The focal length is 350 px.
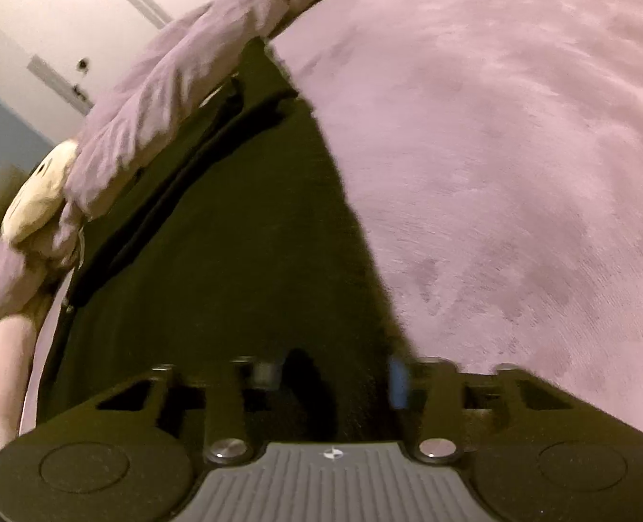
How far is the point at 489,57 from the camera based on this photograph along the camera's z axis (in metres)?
0.190

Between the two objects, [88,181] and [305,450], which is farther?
[88,181]

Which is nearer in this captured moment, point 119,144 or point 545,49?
point 545,49

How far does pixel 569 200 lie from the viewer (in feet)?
0.405

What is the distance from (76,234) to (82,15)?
1.857 meters

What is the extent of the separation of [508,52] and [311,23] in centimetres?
43.1

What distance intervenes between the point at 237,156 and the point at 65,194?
1.967ft

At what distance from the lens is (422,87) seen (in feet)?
0.727

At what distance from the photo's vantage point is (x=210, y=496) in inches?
1.73

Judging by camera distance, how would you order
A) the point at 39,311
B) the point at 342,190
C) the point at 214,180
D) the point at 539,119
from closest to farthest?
the point at 539,119 → the point at 342,190 → the point at 214,180 → the point at 39,311

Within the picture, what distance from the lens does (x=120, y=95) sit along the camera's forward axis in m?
0.826

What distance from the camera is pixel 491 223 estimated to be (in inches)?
5.86

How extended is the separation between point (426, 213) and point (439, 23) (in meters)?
0.212

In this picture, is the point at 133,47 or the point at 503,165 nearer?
the point at 503,165

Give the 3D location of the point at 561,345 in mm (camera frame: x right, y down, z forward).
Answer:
(92, 33, 111)

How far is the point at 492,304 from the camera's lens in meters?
0.137

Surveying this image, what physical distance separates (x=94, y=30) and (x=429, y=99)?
2391mm

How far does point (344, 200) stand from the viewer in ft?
0.704

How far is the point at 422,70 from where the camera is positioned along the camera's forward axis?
0.757ft

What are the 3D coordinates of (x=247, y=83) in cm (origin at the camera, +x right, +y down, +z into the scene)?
(-9.3, -21.9, 39.5)

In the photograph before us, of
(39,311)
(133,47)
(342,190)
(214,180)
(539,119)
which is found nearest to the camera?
(539,119)

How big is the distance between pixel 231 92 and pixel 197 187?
0.146 meters

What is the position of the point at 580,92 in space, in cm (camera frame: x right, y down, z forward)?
(13.8, -9.1, 13.7)
